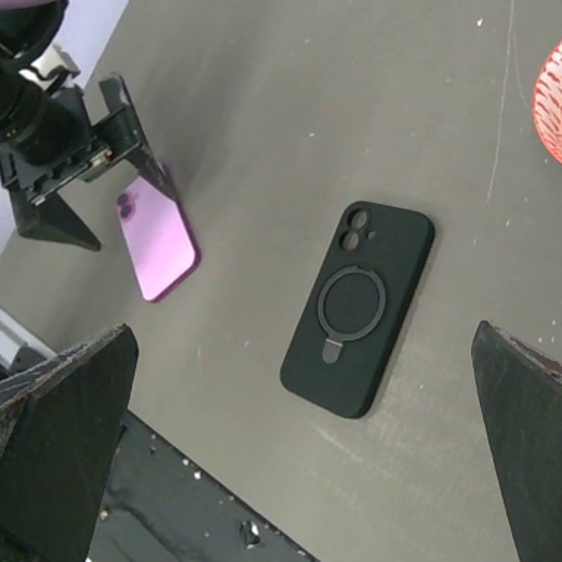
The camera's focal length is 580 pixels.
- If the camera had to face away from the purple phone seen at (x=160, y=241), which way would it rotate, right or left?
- Right
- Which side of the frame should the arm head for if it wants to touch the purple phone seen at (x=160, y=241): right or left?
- Left
